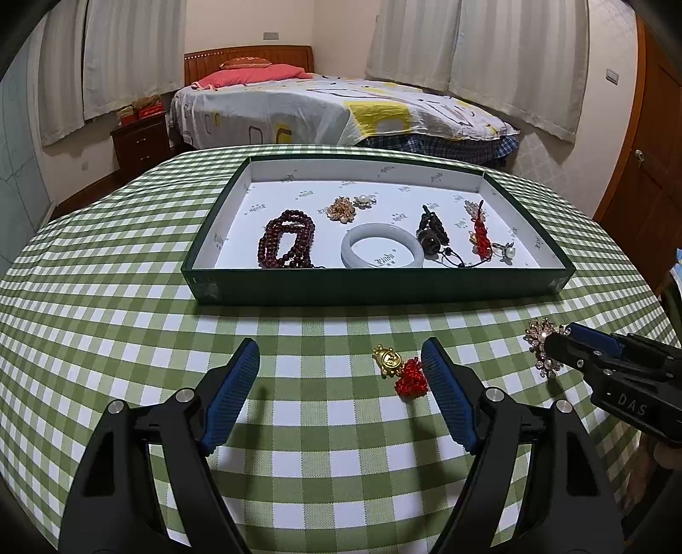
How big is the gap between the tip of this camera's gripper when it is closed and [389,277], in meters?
0.05

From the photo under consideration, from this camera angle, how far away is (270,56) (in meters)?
1.85

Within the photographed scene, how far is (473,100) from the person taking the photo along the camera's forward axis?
1295 millimetres

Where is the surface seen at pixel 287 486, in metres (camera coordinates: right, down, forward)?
(-0.026, 0.103, 0.095)

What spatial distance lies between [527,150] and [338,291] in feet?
5.98

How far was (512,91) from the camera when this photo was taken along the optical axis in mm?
1034

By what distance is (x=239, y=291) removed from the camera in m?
0.16

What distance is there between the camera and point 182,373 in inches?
5.20

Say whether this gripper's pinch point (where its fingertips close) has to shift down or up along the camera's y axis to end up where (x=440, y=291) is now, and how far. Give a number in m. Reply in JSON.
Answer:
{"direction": "up", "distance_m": 0.023}

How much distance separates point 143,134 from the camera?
1317 millimetres

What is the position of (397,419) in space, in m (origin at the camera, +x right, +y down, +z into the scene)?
(0.030, 0.079, 0.125)

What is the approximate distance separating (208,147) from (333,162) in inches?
47.98

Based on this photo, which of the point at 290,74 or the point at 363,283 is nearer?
the point at 363,283

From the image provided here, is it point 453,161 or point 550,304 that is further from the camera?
point 453,161

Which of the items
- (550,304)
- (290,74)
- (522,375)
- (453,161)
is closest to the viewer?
(522,375)

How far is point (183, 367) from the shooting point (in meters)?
0.14

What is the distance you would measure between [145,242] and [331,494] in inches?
10.81

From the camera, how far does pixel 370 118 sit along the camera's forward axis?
1.734ft

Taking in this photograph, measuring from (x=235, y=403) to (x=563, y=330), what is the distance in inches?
9.35

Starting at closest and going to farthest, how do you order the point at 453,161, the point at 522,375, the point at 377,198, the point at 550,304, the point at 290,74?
the point at 522,375, the point at 550,304, the point at 377,198, the point at 453,161, the point at 290,74

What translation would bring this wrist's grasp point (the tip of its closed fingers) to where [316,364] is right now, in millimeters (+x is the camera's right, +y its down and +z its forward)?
(-14, 18, 17)

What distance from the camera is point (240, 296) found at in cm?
16.6

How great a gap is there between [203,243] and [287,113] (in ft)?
1.97

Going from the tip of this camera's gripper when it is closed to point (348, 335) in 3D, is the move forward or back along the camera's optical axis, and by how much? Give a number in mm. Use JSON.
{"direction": "forward", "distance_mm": 34}

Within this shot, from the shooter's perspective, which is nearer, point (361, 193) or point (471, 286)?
point (471, 286)

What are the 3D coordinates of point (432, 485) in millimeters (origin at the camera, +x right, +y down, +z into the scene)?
(47, 108, 97)

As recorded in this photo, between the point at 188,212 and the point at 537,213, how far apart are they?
50.8 cm
